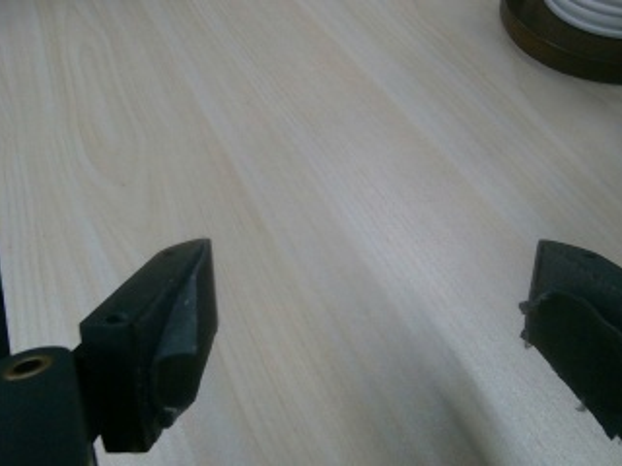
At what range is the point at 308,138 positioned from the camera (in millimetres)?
196

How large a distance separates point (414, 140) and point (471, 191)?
0.035 m

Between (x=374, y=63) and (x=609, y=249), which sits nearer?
(x=609, y=249)

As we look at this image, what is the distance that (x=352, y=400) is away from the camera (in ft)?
0.450

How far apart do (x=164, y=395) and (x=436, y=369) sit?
9.5cm

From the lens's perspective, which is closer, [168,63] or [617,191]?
[617,191]

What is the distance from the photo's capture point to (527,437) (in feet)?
0.405

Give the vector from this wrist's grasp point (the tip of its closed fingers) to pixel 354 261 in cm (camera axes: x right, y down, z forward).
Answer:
(0.3, 0.2, 5.0)

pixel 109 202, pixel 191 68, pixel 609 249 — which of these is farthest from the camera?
pixel 191 68

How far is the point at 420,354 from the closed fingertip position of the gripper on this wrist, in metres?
0.049

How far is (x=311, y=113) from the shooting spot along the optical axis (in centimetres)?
20.4

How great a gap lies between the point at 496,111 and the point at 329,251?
10.1 cm

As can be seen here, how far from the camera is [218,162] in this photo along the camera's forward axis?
0.198m

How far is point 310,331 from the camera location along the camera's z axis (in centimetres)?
15.1

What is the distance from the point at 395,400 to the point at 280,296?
5.5 cm

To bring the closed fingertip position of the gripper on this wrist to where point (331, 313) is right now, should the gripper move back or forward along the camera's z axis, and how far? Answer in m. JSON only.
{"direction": "forward", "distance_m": 0.041}

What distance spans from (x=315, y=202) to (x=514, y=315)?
0.087m

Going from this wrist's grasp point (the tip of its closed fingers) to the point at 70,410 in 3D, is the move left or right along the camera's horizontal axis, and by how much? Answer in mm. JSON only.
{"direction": "left", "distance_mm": 45}

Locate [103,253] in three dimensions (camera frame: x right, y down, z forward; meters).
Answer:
(-0.087, 0.009, 0.182)

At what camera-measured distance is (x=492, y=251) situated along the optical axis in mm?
154

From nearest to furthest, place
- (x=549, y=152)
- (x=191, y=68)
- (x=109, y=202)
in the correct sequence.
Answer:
(x=549, y=152) → (x=109, y=202) → (x=191, y=68)

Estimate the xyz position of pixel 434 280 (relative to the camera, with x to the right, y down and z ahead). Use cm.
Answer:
(4.5, 1.7, 15.2)

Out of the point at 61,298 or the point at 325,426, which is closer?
the point at 325,426

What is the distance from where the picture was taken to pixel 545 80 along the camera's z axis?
190 mm

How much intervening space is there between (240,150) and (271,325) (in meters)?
0.087

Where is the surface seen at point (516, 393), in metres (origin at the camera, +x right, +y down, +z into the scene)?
(0.065, 0.051, 0.130)

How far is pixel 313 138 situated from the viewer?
196 mm
